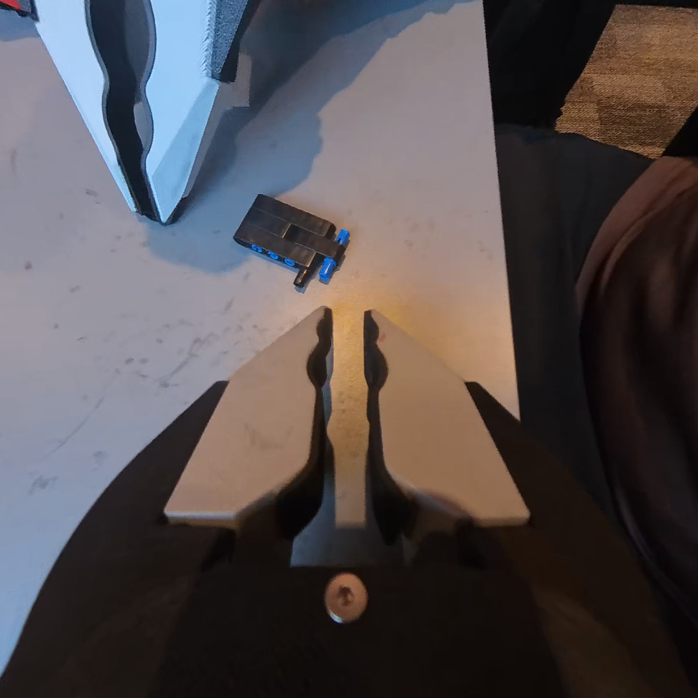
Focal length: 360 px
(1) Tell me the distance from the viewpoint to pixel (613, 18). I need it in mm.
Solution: 1093 mm
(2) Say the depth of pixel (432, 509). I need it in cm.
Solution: 6.5 cm
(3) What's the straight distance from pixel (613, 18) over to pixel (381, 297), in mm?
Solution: 1575 mm
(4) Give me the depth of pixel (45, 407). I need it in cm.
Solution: 14.5 cm
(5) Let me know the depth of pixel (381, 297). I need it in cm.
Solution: 15.8 cm
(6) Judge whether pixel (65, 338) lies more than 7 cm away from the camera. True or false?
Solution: true
